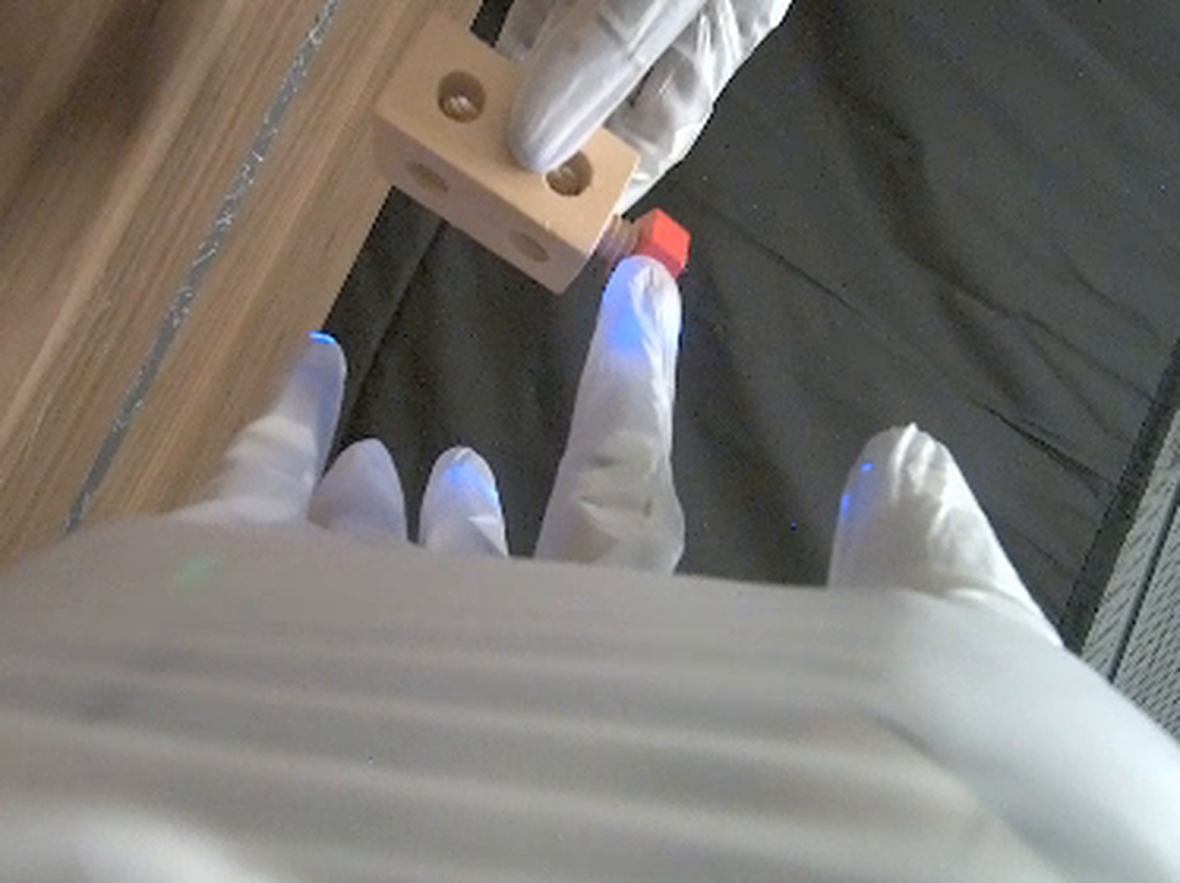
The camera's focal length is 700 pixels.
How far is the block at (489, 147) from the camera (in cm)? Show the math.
Real size ≈ 5.8 cm
Edge pixels: (389, 81), (607, 226)
Size in pixels = √((607 - 389)² + (226 - 81)²) = 262 px
Depth = focal length · real size / size in pixels = 700 · 5.8 / 262 = 15.5 cm
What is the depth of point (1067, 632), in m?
0.732
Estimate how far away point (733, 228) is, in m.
0.686
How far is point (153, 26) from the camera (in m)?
0.258
